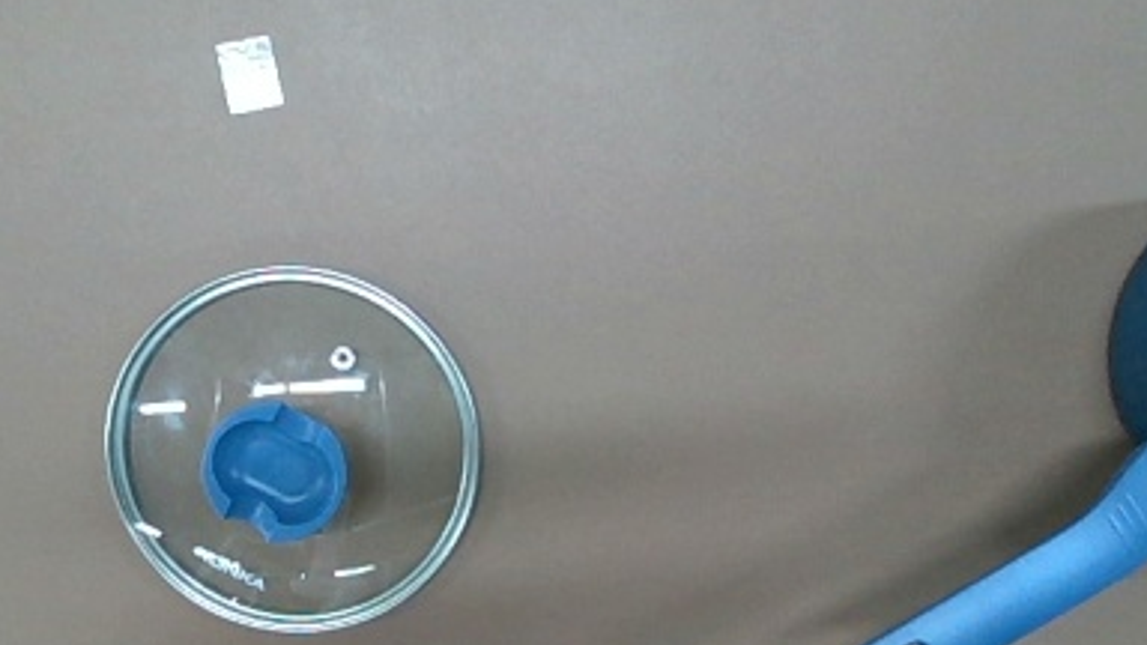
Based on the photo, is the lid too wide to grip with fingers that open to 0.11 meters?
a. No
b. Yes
b
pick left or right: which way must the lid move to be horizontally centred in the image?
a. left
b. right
b
